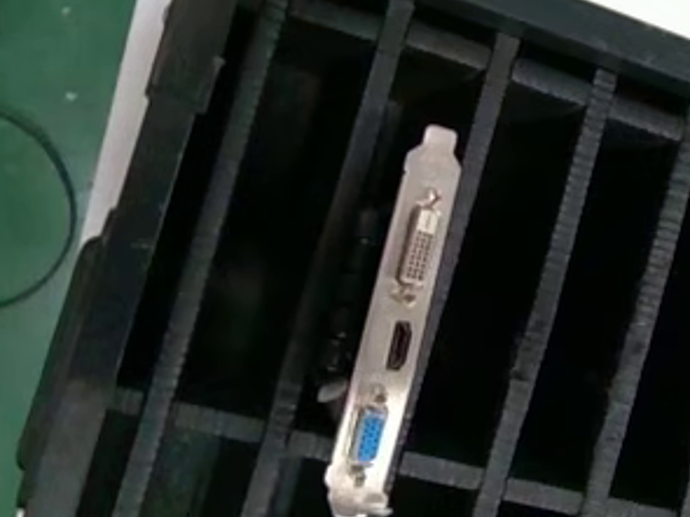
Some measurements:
Prompt: Measure how far the bracket at (x=391, y=316) and the container at (x=651, y=223) are from each other. (Unit: inches) Return JSON.
Response: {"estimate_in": 4.2}

Prompt: Measure how far point (x=127, y=190) and point (x=592, y=492) are from each other. (Unit: inches) Return JSON.
Response: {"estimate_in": 7.7}

Prompt: Measure how far point (x=347, y=211) and point (x=195, y=415) are from each other. (Unit: inches) Return JSON.
Response: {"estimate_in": 3.1}

Prompt: Measure how far point (x=19, y=419) and point (x=47, y=338) are from each other. (Unit: inches) Return JSON.
Response: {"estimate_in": 3.9}

Prompt: Depth of the bracket at (x=391, y=316) from the viewer (inches)? Return JSON.
Response: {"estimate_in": 11.2}

Prompt: Between point (x=19, y=419) and point (x=127, y=190), which is nearer the lens? Return JSON.
Response: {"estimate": "point (x=127, y=190)"}

Prompt: Which object has the greater depth, point (x=592, y=492) or point (x=228, y=104)? Return JSON.
Response: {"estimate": "point (x=592, y=492)"}

Prompt: How far off is the container at (x=651, y=223) from whoever took this picture (inches)? Return JSON.
Response: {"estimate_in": 12.7}

